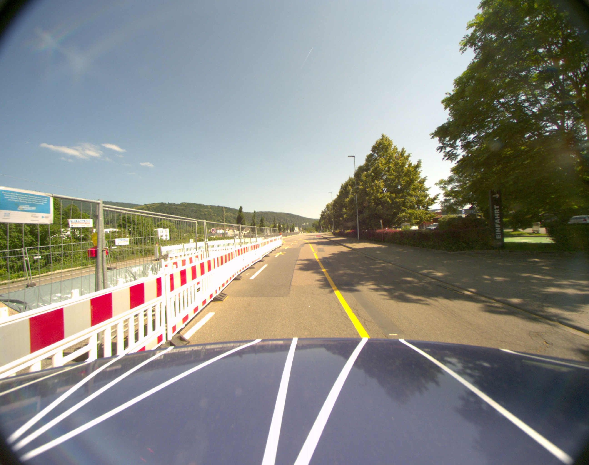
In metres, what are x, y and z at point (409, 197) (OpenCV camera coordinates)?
(12.10, -3.99, 22.03)

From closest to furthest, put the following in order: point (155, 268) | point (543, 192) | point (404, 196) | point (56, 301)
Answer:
point (155, 268) < point (543, 192) < point (56, 301) < point (404, 196)

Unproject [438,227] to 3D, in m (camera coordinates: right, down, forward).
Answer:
(13.56, -0.71, 19.66)

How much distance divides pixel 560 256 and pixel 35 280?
2708cm

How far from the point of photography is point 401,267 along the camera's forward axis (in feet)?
28.0

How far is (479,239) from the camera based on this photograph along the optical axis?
9.40 m

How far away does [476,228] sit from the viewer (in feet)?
32.8

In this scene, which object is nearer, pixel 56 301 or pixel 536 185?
pixel 536 185

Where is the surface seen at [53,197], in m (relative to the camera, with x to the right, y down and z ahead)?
(-86.59, -13.23, 73.88)

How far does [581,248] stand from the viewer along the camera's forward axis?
755 centimetres

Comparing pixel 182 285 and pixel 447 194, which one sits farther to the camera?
pixel 447 194

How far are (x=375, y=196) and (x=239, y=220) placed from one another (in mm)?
21722

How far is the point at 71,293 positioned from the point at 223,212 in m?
48.2

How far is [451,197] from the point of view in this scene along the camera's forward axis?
28.7m

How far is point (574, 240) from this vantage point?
7.61 meters

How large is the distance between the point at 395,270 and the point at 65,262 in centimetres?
2343

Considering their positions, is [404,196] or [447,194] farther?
[447,194]

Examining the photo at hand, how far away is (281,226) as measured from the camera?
2713 inches

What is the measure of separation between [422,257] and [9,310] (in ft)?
61.7

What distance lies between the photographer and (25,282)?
12.7 metres

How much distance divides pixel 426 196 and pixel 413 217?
4757 mm

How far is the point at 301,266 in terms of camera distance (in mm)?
9856

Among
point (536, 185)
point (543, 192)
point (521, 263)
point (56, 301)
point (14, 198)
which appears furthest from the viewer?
point (14, 198)
